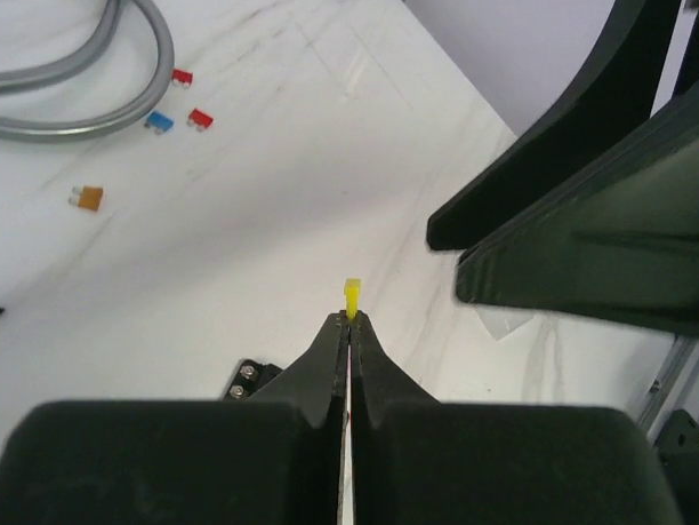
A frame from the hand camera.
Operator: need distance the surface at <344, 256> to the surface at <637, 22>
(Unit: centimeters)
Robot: 28 centimeters
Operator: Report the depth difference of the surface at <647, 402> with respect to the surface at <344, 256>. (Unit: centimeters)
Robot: 8 centimeters
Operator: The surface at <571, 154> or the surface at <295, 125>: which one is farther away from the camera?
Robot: the surface at <295, 125>
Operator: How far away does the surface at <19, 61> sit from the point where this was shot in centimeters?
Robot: 36 centimeters
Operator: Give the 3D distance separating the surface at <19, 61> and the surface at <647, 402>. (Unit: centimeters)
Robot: 67 centimeters
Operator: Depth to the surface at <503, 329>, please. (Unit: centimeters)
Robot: 42 centimeters
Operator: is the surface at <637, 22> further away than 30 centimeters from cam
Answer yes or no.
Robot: no
